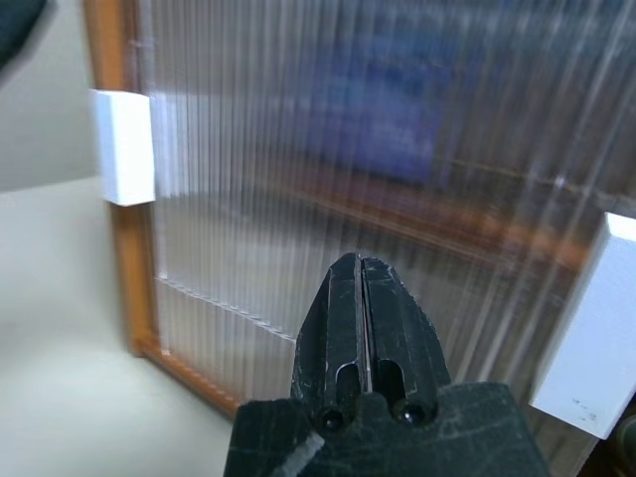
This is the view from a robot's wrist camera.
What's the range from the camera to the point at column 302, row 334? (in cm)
about 8.1 cm
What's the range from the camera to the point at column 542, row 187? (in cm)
about 12.8 cm
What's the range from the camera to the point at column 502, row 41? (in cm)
about 12.2 cm
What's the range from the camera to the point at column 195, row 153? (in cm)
about 20.7 cm
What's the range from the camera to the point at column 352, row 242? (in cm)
about 16.0 cm
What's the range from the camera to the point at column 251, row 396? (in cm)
about 23.4 cm
